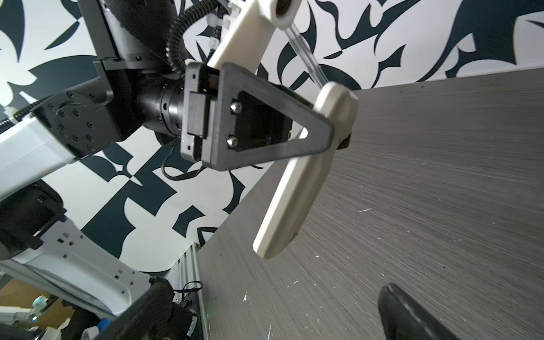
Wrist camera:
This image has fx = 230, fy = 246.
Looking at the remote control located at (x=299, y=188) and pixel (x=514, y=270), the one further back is pixel (x=514, y=270).
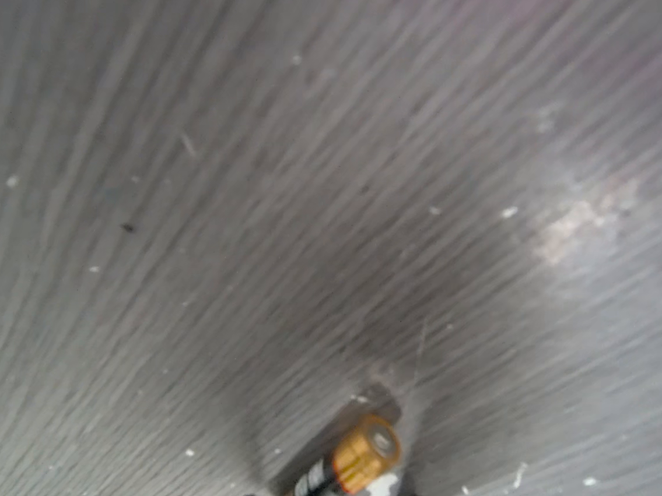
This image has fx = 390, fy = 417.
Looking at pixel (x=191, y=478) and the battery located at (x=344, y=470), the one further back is pixel (x=191, y=478).
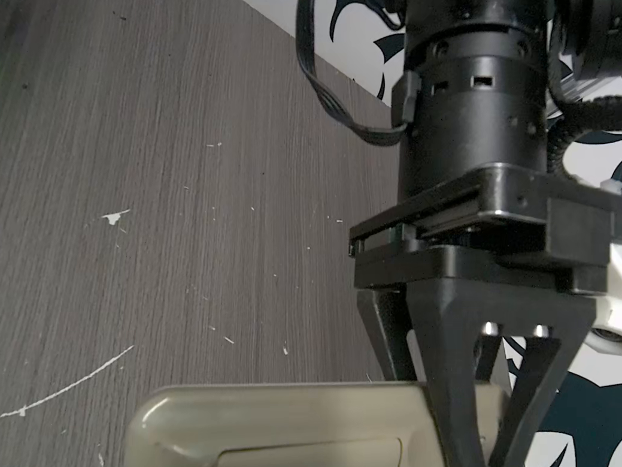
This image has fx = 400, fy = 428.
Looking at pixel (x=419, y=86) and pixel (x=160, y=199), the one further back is pixel (x=160, y=199).
